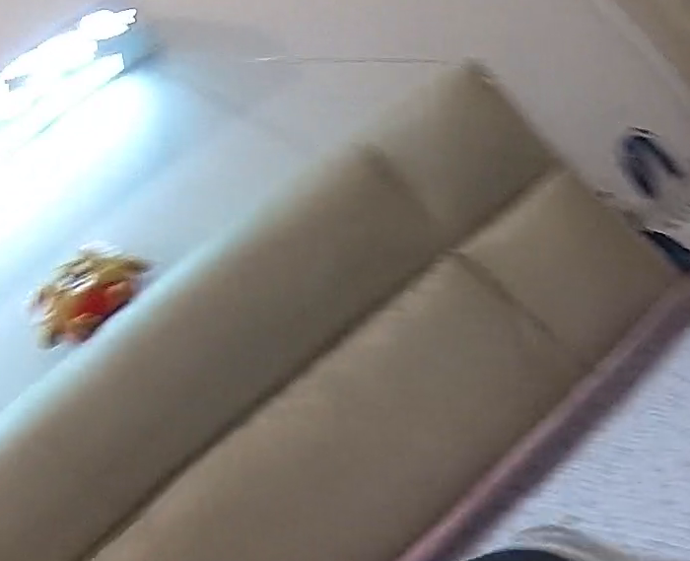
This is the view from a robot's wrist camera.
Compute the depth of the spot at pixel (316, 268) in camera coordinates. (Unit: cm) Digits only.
116.6
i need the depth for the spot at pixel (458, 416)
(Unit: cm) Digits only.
103.8
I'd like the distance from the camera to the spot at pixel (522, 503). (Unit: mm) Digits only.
782
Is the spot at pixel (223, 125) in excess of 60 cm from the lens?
Yep.
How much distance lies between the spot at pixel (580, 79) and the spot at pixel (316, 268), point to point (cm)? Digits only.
81.7
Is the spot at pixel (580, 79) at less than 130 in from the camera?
Yep.
